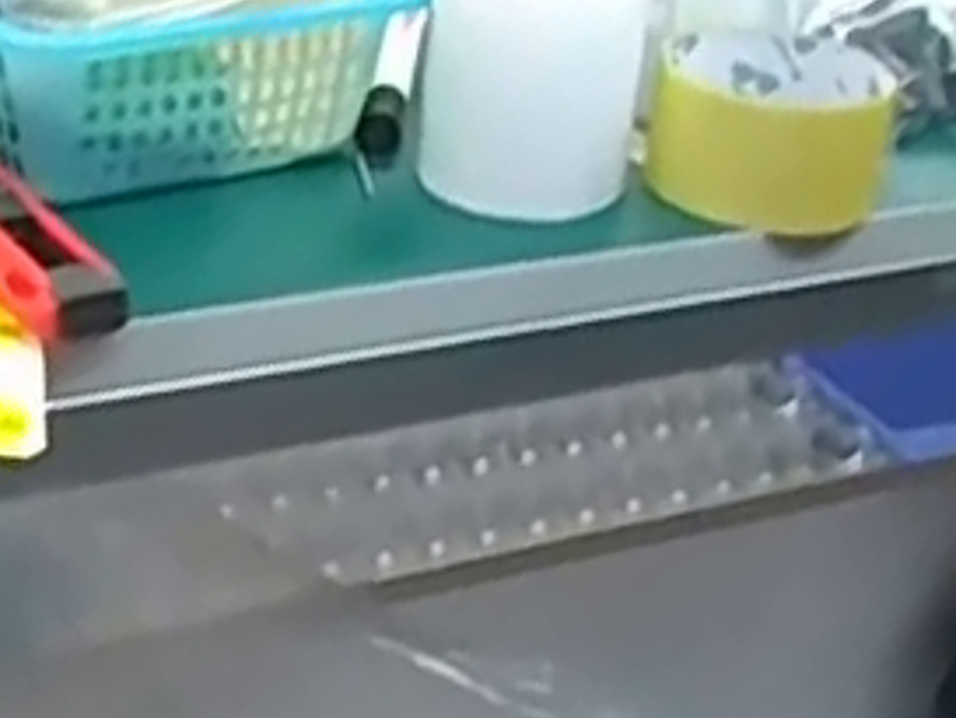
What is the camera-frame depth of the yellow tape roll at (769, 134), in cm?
70.9
